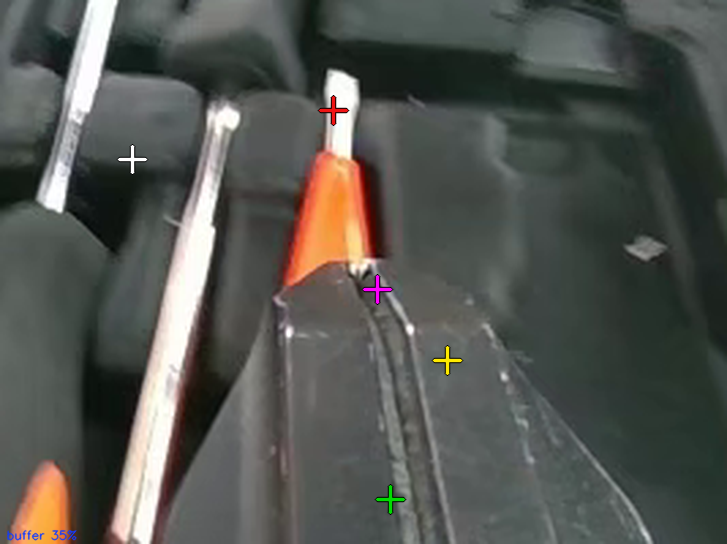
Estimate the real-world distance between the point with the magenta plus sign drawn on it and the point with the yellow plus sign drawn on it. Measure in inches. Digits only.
0.5
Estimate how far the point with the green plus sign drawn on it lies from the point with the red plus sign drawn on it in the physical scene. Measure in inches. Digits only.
4.4
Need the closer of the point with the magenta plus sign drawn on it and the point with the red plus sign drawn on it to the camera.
point with the magenta plus sign drawn on it
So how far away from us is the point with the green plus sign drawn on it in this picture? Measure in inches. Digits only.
2.4
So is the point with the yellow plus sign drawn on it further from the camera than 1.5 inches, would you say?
yes
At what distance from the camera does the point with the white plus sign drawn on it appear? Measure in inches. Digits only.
6.2
